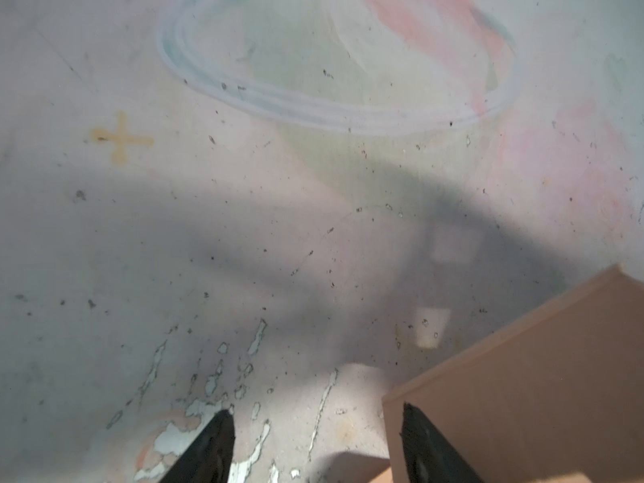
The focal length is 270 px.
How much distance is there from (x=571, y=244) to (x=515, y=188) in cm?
7.3

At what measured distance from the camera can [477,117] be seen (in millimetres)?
216

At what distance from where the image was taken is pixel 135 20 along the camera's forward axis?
0.138 meters

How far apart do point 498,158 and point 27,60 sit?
0.281 m

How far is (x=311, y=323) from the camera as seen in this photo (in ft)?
0.466

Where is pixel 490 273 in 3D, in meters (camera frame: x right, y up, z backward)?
(0.119, -0.022, -0.194)

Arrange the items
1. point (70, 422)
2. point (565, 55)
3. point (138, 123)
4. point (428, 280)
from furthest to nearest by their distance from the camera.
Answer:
point (565, 55) → point (428, 280) → point (138, 123) → point (70, 422)

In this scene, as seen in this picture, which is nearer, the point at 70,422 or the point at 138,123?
the point at 70,422

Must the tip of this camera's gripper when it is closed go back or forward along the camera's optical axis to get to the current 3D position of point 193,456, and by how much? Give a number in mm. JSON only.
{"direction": "back", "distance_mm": 23}

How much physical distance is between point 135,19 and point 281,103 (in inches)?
3.00

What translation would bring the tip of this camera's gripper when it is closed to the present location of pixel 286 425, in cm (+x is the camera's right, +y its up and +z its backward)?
(-1.6, -2.9, -3.6)

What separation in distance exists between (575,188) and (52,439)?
380 millimetres

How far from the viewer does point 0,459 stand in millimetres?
92

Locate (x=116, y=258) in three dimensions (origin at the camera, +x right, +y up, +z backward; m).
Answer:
(-0.090, -0.007, -0.117)

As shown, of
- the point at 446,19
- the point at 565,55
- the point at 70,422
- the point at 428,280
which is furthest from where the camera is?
the point at 565,55

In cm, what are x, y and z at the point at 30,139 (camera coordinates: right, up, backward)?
(-12.2, 4.0, -11.4)

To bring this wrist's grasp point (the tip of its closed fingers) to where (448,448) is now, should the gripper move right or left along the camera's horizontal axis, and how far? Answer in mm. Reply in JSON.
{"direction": "right", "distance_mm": 35}

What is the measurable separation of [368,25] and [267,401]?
225mm

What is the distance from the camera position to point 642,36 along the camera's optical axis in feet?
1.134

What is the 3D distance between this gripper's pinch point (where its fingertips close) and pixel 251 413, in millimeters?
50

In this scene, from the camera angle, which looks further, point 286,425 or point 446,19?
point 446,19

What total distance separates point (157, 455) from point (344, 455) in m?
0.088

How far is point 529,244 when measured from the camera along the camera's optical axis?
0.214 m

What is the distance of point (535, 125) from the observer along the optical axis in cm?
24.1

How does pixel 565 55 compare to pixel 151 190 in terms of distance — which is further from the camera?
pixel 565 55

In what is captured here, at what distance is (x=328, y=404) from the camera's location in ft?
0.450

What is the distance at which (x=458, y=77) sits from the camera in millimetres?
215
